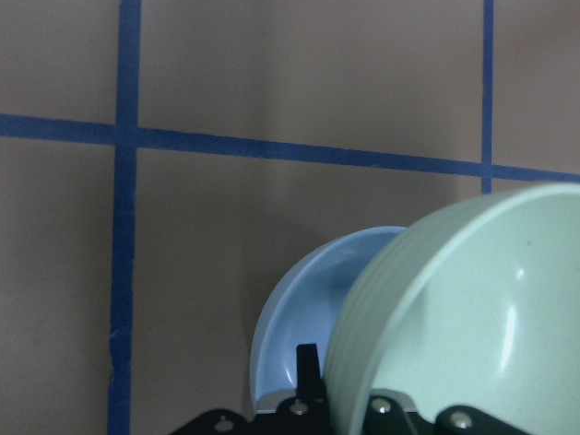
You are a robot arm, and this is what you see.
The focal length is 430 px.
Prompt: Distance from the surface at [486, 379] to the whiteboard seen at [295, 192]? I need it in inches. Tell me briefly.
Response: I'd need a view that shows the whiteboard, and this one doesn't.

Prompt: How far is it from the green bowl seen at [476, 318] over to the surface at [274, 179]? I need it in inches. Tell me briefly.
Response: 4.9 in or so.

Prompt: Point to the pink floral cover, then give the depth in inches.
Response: I can't see the pink floral cover here.

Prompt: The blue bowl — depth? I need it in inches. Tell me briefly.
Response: About 9.2 in.

